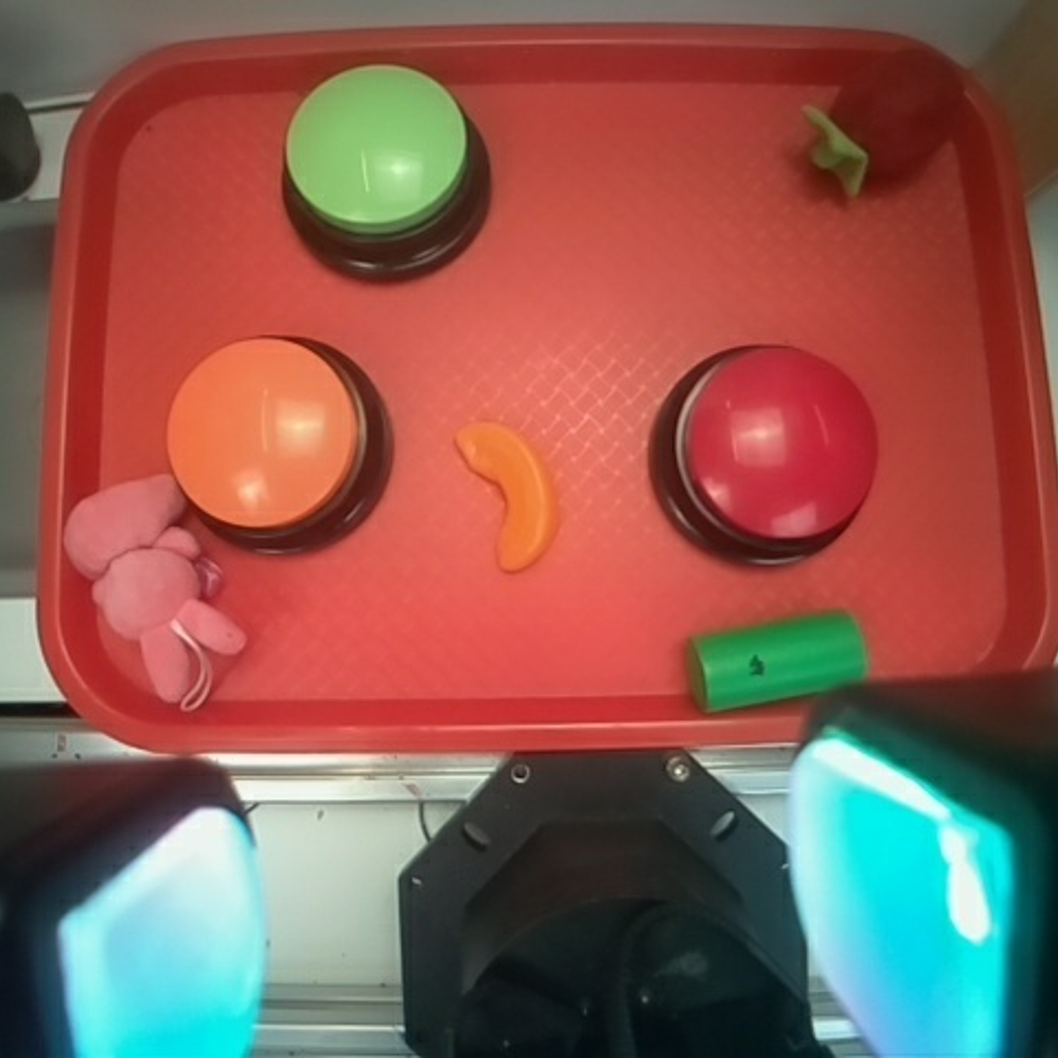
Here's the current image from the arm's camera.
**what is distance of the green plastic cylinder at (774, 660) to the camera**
26.4 cm

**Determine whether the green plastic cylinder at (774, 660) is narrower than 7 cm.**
yes

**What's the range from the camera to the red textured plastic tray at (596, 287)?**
30.5 cm

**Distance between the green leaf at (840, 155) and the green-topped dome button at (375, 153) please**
18.6 cm

